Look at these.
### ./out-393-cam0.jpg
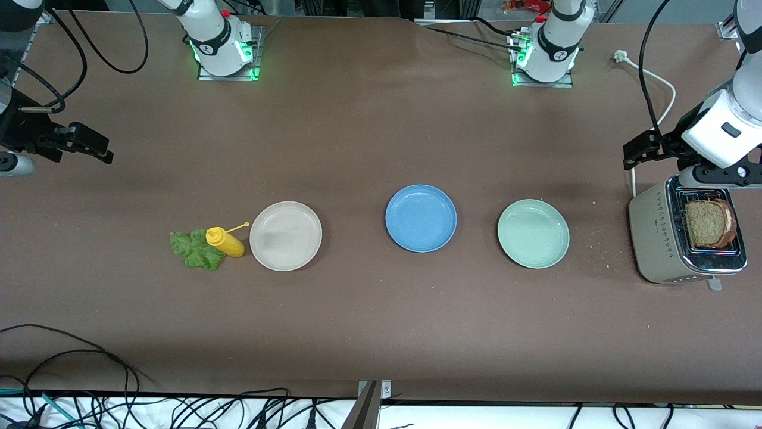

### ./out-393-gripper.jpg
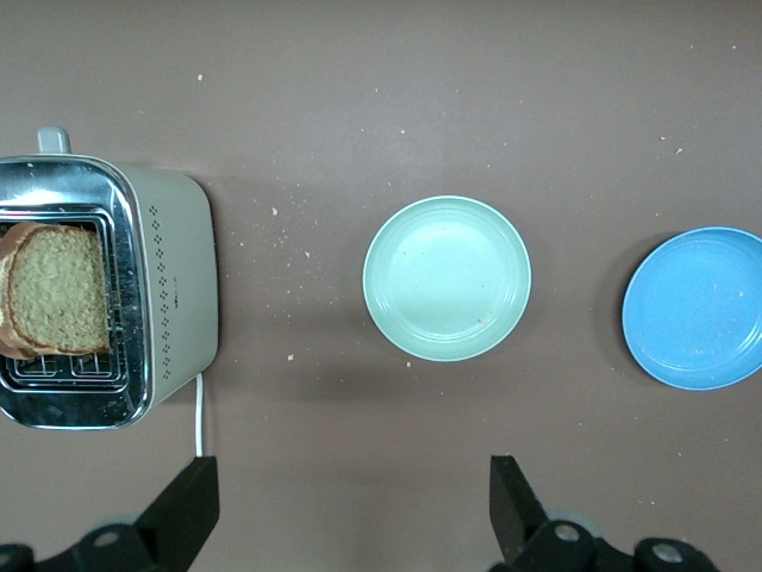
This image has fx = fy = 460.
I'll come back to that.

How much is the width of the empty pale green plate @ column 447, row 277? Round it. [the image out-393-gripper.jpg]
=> roughly 20 centimeters
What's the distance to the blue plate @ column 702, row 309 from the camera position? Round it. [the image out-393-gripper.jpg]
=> roughly 56 centimeters
